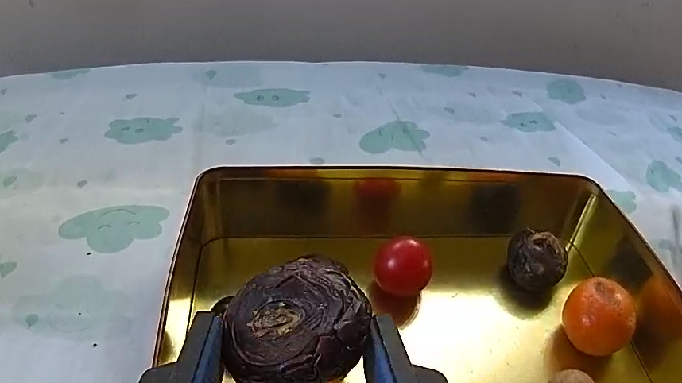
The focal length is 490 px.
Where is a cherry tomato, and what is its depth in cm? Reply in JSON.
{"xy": [403, 265], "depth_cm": 23.4}
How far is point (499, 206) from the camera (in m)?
0.271
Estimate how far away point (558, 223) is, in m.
0.277
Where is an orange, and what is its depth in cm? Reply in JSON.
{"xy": [598, 315], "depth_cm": 19.9}
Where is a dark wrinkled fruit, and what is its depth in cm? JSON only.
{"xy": [298, 333], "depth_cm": 10.7}
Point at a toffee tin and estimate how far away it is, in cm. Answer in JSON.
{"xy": [472, 350], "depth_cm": 21.9}
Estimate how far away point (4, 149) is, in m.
0.358
